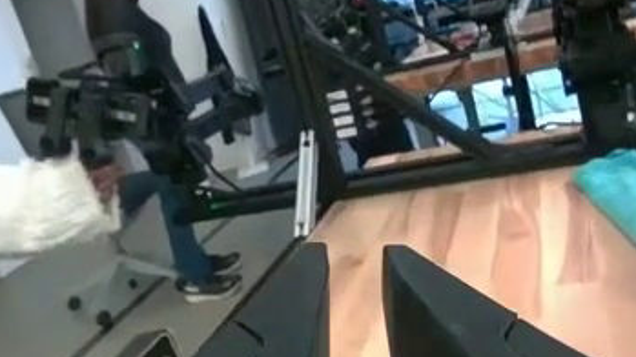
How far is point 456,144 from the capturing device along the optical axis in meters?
0.76

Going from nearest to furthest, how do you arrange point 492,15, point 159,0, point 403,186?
point 403,186 < point 492,15 < point 159,0

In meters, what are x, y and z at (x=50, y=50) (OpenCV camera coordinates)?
(-2.153, -1.035, 4.740)

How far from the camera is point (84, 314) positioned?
2.99m

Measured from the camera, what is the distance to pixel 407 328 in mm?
93

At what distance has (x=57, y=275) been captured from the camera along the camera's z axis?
12.036ft

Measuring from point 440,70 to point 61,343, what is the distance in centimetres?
212.6

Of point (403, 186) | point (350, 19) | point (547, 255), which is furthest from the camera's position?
point (350, 19)

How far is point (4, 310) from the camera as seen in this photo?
131.65 inches

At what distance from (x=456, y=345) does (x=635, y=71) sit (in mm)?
704

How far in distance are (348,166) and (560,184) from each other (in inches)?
12.19

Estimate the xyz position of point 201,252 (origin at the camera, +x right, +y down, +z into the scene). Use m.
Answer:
(-0.545, 0.343, 2.790)

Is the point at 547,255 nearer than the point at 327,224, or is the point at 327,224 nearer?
the point at 547,255

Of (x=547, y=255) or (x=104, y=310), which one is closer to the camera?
(x=547, y=255)

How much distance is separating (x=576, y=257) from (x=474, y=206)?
178 millimetres

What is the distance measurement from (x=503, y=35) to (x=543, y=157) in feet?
3.63

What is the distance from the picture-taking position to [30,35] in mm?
4612

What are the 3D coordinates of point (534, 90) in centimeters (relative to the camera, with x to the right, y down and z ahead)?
(61.8, -25.3, 169.5)

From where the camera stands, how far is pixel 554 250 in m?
0.54

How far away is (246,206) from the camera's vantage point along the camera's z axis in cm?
89.6

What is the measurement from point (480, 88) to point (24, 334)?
2517 millimetres

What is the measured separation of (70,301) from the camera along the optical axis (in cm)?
319.4

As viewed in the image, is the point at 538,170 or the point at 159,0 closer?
the point at 538,170
